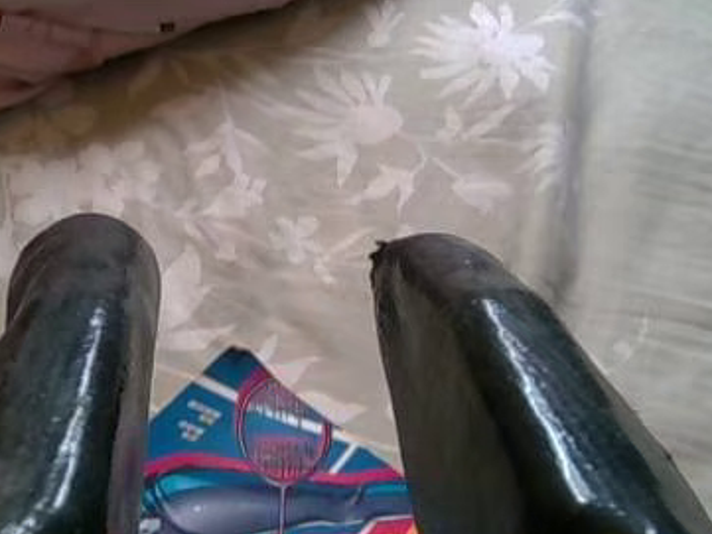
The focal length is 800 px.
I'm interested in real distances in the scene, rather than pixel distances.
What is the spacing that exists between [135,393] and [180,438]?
0.291m

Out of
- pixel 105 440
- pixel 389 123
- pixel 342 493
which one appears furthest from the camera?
pixel 389 123

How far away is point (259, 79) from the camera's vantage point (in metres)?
0.498

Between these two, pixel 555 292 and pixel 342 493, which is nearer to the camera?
pixel 342 493

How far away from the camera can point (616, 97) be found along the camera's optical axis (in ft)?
1.658

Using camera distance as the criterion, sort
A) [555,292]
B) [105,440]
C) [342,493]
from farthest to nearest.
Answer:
[555,292], [342,493], [105,440]

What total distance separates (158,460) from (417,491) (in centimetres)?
27.3

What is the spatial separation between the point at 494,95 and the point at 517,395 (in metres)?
0.452

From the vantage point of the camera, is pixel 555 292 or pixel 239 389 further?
pixel 555 292

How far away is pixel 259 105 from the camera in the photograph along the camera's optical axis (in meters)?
0.485

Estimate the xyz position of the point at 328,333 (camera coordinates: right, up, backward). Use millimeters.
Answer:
(-15, -34, -398)

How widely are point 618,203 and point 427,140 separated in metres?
0.111

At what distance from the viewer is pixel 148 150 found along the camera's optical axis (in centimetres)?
45.8

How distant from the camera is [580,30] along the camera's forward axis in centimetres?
53.7

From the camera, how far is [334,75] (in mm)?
505

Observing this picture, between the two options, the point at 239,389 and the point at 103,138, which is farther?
the point at 103,138

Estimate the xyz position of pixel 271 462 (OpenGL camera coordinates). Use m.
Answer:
(-0.039, -0.087, -0.348)

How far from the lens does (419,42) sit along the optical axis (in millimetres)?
526

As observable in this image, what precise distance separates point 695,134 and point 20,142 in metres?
0.402

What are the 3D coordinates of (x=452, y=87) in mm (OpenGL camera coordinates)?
(58, 112, -502)

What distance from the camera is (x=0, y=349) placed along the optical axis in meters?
0.066

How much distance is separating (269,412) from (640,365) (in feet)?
0.593

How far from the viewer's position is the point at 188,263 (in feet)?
1.362
